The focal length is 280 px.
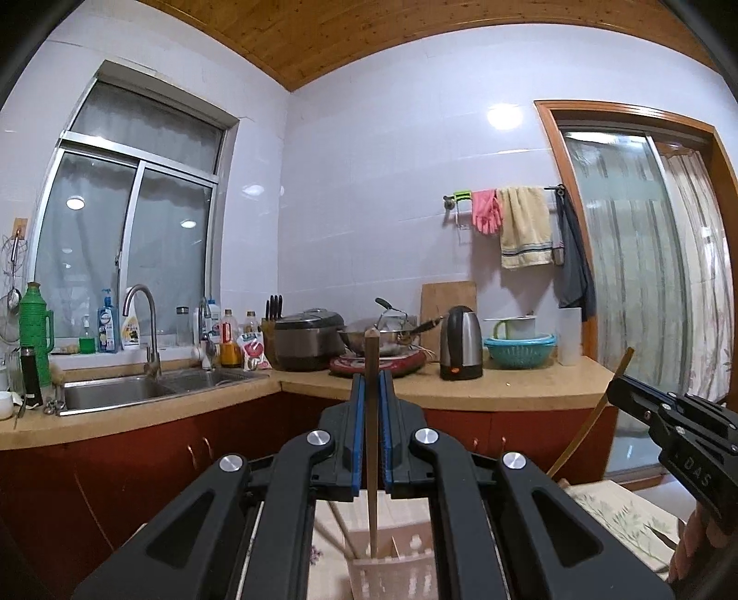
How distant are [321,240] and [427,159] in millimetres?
762

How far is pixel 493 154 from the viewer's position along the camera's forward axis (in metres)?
1.15

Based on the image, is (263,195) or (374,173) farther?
(263,195)

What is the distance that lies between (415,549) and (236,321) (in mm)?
1238

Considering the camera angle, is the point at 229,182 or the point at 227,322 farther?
the point at 229,182

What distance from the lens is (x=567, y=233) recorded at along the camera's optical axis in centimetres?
93.8

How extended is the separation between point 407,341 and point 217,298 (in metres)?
1.04

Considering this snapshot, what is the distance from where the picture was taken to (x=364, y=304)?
4.853ft

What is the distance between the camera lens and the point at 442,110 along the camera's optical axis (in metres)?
1.26

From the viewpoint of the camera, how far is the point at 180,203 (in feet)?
4.28

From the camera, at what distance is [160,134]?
1.11 meters

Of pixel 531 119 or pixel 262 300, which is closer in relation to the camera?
pixel 531 119

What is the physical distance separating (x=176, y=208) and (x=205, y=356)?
897mm

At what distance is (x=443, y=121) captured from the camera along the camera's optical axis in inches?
49.81

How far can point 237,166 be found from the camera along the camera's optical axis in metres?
1.45

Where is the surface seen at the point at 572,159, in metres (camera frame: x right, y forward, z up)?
(1.135, 1.113, 0.851)

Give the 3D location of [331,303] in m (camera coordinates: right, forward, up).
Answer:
(-0.217, 1.572, 0.037)

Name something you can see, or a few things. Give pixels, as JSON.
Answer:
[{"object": "pink perforated utensil basket", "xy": [392, 570]}, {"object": "brown chopstick", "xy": [371, 443]}]
